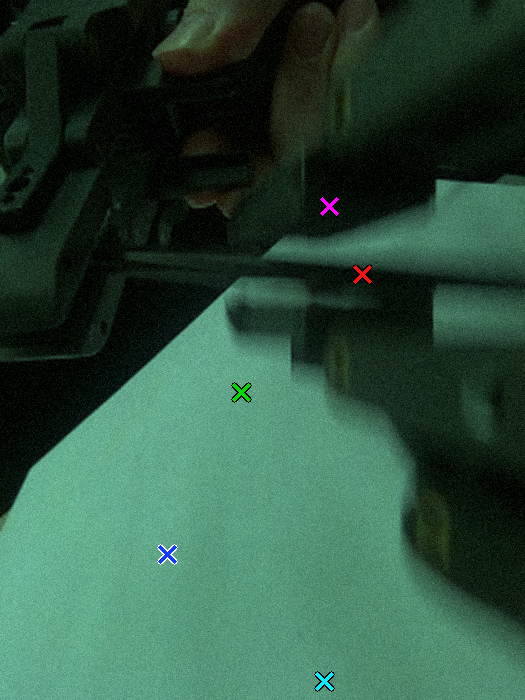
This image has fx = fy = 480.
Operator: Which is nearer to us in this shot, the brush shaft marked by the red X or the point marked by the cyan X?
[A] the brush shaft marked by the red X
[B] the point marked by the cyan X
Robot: A
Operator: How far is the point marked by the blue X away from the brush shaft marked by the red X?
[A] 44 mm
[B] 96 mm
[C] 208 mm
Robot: C
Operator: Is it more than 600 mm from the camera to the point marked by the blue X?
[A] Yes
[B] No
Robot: B
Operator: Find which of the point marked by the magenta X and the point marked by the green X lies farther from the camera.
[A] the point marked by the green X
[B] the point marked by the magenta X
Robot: A
